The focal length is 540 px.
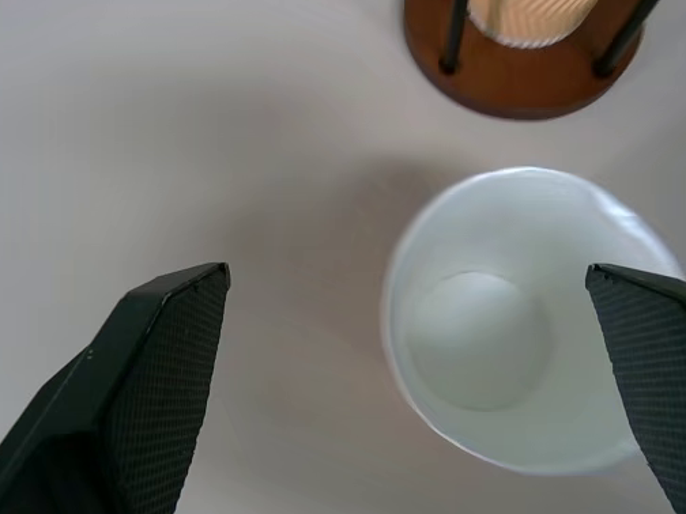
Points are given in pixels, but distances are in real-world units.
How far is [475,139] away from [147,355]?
195 millimetres

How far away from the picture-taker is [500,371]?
0.206 meters

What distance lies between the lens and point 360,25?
0.247 m

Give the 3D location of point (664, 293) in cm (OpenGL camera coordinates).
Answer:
(4.9, -0.6, -8.1)

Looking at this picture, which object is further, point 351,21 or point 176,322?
point 351,21

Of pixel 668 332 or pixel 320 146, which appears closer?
pixel 668 332

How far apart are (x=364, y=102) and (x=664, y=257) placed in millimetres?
146

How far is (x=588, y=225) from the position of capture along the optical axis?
0.147 m

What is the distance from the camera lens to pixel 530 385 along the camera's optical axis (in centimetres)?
20.4

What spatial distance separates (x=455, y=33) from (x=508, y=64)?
3.3cm

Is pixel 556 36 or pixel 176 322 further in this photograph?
pixel 556 36

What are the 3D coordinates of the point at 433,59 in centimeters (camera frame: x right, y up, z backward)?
(4.0, 8.8, -23.3)

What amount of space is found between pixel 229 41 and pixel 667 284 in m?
0.222

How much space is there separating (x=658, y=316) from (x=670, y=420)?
0.050 feet

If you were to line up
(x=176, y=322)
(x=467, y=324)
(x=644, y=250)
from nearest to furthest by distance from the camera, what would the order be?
(x=176, y=322) < (x=644, y=250) < (x=467, y=324)

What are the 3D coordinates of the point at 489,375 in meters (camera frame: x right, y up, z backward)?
(0.056, -0.046, -0.205)

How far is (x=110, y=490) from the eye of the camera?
62 millimetres

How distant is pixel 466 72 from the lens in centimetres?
23.1

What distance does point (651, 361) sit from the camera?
0.083 metres

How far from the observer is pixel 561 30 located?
22.0cm

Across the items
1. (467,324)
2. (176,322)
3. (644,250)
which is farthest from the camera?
(467,324)

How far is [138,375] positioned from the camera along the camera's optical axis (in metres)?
0.066

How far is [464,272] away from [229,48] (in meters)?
0.150
